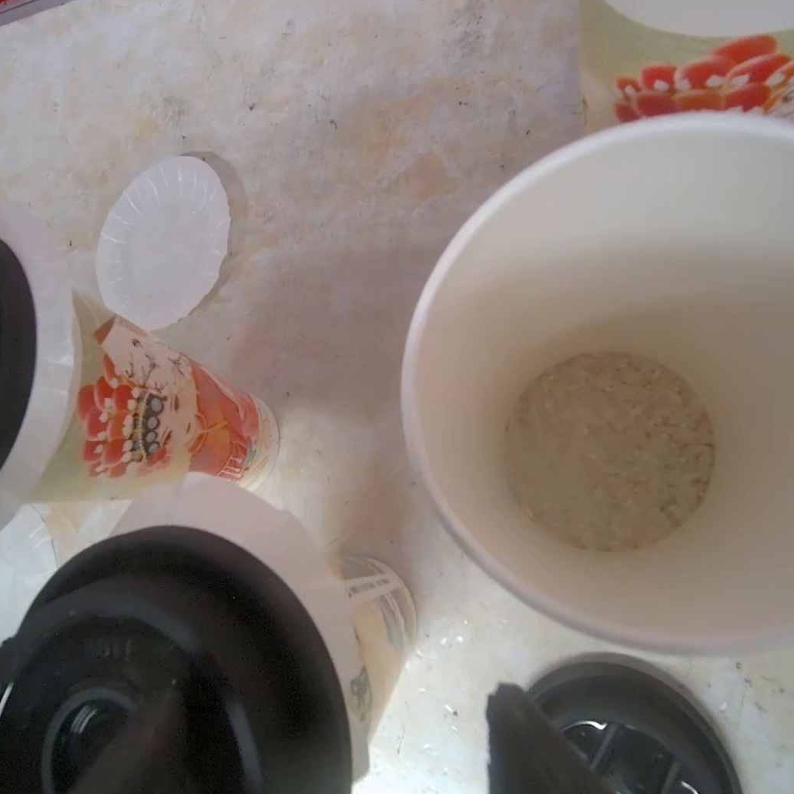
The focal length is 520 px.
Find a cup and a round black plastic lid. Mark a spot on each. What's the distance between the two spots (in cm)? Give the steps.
Cup: pixel (743, 249), depth ≈ 10.9 cm
Round black plastic lid: pixel (630, 721), depth ≈ 21.1 cm
Offset in the image plane ≈ 14.9 cm
Depth offset = 21.1 − 10.9 = 10.2 cm
Distance = √(offset in the image plane² + depth offset²) = √(14.9² + 10.2²) = 18.1 cm
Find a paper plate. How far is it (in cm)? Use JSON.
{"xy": [163, 237], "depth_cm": 36.6}
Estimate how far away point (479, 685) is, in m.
0.252
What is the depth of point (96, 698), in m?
0.103
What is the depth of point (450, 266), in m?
0.108
